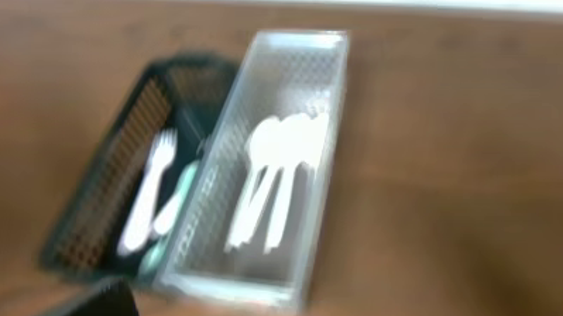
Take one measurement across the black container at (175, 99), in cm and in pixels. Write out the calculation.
True size ~ 28.0 cm
Edges: (91, 278), (184, 53)
Size in the image = sqrt((184 - 91)**2 + (278 - 53)**2) = 243 px
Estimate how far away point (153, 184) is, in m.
0.551
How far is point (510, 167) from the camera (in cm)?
54.6
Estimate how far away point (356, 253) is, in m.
0.494
